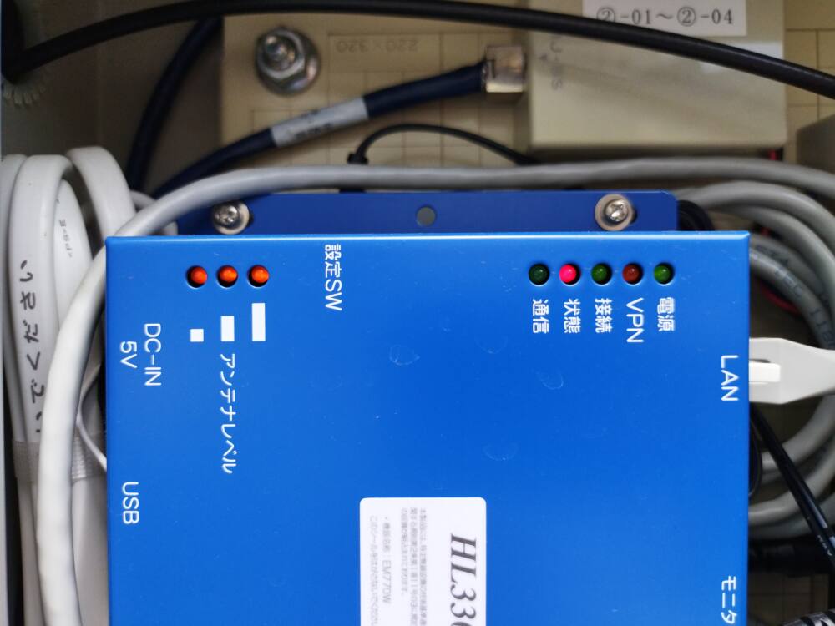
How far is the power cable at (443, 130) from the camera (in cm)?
16.6
